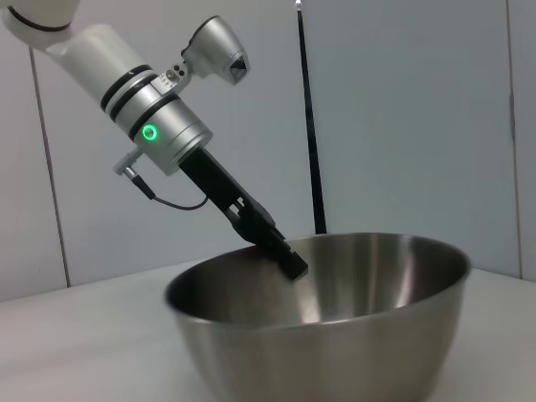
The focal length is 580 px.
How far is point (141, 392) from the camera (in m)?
0.460
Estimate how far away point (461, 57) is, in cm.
65.9
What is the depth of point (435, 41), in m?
0.691
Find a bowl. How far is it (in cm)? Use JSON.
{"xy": [344, 345], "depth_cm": 32.3}
